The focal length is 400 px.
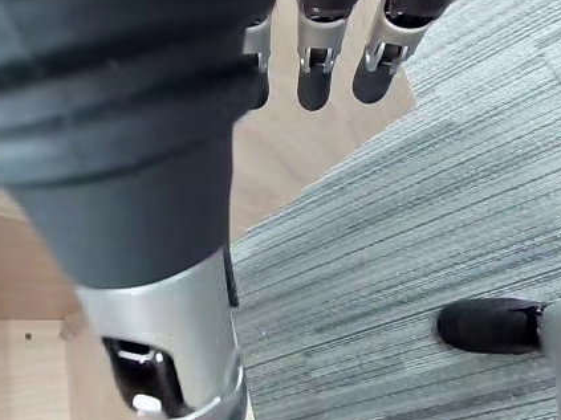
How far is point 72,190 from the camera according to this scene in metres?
0.060

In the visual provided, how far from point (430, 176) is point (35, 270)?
1.952ft

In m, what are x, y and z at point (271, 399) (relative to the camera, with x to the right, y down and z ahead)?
(-0.016, 0.311, 0.663)

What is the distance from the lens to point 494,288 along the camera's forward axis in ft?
1.841

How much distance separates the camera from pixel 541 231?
55.0 centimetres

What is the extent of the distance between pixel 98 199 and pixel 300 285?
63.7 cm

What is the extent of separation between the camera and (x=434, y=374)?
0.571m

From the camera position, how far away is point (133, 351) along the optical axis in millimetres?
83

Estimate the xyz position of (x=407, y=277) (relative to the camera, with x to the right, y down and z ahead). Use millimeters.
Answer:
(187, 100, 610)

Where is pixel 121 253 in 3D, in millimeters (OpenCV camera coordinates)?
(-28, 8, 69)

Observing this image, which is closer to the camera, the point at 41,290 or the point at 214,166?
the point at 214,166

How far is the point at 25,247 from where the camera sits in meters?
0.474

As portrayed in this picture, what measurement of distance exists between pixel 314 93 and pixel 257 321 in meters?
0.569

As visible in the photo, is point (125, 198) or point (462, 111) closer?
point (125, 198)

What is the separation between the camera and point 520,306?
1.732 feet

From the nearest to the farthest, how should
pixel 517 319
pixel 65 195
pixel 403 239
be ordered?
pixel 65 195
pixel 517 319
pixel 403 239

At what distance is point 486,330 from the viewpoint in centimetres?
53.2

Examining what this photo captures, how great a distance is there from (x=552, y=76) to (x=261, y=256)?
51.4 centimetres

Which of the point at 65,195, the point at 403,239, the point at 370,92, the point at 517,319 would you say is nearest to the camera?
the point at 65,195

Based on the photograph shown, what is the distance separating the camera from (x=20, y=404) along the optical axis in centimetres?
63.9

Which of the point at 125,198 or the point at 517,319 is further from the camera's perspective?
the point at 517,319

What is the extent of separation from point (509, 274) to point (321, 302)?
0.266 m
